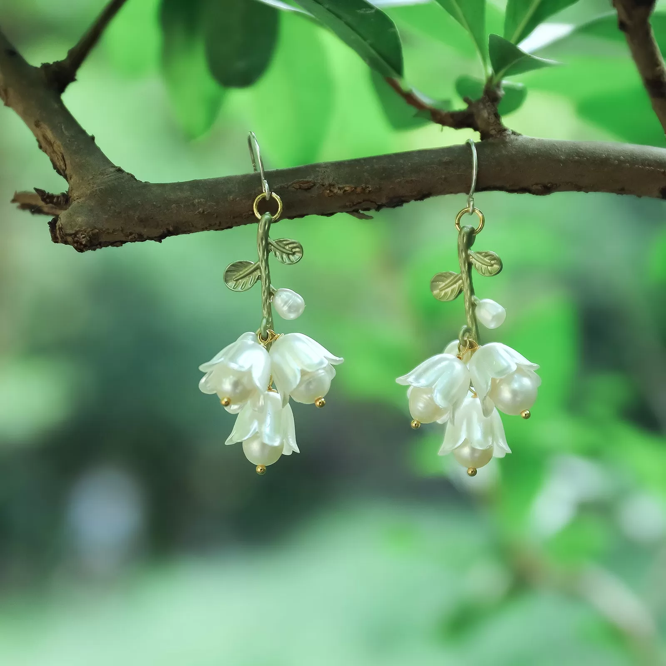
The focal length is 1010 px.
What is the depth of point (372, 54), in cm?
17.9
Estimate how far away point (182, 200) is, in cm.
16.1
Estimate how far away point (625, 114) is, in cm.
21.3
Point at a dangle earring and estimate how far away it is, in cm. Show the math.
Pixel: (268, 350)
Endpoints: (252, 132), (263, 473)
Size in the image = sqrt((263 - 252)^2 + (473 - 132)^2) = 341 px
Real size ≈ 5.6 cm
Distance = focal length * real size / size in the image = 1010 * 5.6 / 341 = 16.6 cm
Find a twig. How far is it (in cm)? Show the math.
Pixel: (460, 118)
Endpoints: (387, 83), (511, 130)
Size in the image = sqrt((511 - 387)^2 + (130 - 83)^2) = 133 px
Real size ≈ 2.4 cm
Distance = focal length * real size / size in the image = 1010 * 2.4 / 133 = 18.2 cm
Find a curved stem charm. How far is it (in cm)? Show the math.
Pixel: (264, 274)
Endpoints: (264, 212), (267, 347)
Size in the image = sqrt((267 - 264)^2 + (347 - 212)^2) = 135 px
Real size ≈ 2.3 cm
Distance = focal length * real size / size in the image = 1010 * 2.3 / 135 = 17.2 cm
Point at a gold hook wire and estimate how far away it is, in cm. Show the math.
Pixel: (473, 176)
Endpoints: (470, 214), (473, 140)
Size in the image = sqrt((473 - 470)^2 + (214 - 140)^2) = 74 px
Real size ≈ 1.2 cm
Distance = focal length * real size / size in the image = 1010 * 1.2 / 74 = 16.4 cm
